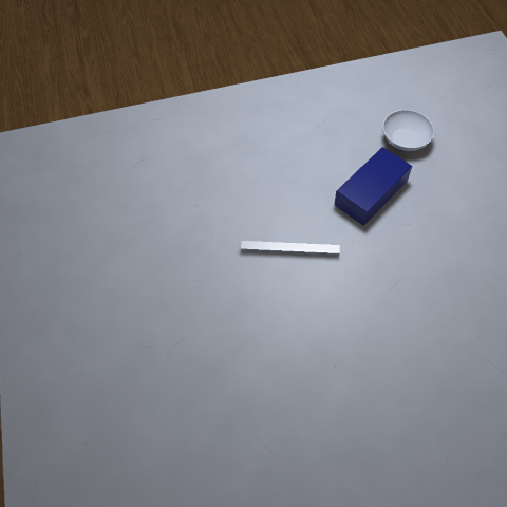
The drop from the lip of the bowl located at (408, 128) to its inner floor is 1.0 inches.
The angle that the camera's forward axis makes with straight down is 30°.
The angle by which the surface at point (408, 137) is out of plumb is 90°.
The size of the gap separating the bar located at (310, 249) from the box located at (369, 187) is 2.3 inches.
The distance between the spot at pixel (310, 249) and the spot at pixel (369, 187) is 5.5 inches.
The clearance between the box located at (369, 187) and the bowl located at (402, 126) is 1.1 inches.
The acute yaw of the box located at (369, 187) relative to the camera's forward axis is 48°.
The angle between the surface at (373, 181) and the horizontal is 0°.
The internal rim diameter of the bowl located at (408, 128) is 3.4 inches.
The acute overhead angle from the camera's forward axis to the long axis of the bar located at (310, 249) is 80°.
